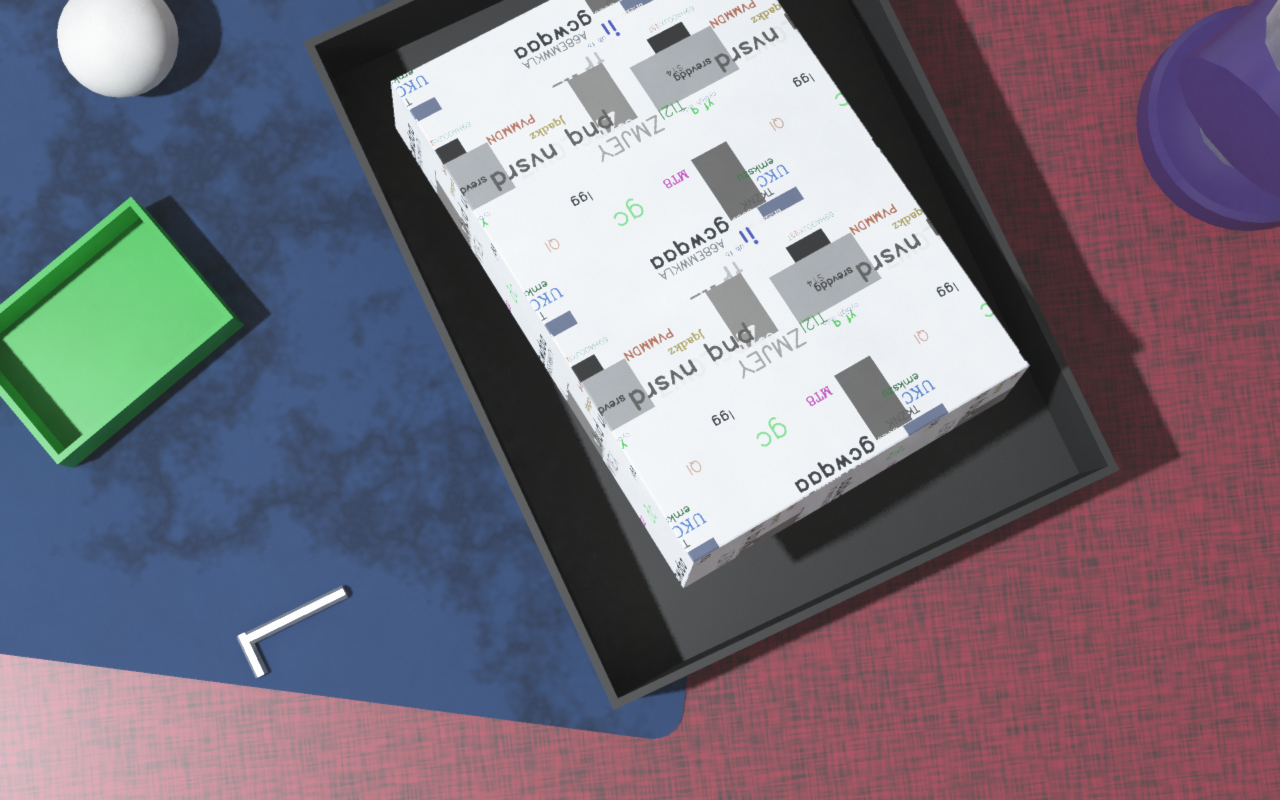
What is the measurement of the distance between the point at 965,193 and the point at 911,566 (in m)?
0.21

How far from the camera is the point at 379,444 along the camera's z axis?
1.18 metres

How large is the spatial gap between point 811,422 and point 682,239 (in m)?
0.12

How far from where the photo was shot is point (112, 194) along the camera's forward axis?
1191mm

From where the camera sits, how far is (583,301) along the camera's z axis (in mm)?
1046

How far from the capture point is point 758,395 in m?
1.04

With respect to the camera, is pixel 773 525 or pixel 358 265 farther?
pixel 358 265

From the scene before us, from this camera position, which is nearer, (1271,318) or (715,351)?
(715,351)

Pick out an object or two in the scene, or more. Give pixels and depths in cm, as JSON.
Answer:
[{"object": "hex key", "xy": [283, 623], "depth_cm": 116.2}, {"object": "box", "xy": [704, 258], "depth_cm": 105.7}]

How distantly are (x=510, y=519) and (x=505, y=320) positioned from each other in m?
0.11

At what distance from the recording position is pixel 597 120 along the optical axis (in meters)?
1.08

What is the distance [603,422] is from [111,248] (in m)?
0.34

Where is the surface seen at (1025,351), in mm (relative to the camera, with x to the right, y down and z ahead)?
(219, -28, 1167)

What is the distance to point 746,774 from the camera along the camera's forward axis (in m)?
1.16

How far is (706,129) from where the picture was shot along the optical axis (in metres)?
1.08

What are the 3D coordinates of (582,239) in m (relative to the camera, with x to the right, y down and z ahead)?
(-0.030, -0.083, 1.056)

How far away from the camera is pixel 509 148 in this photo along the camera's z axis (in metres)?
1.07
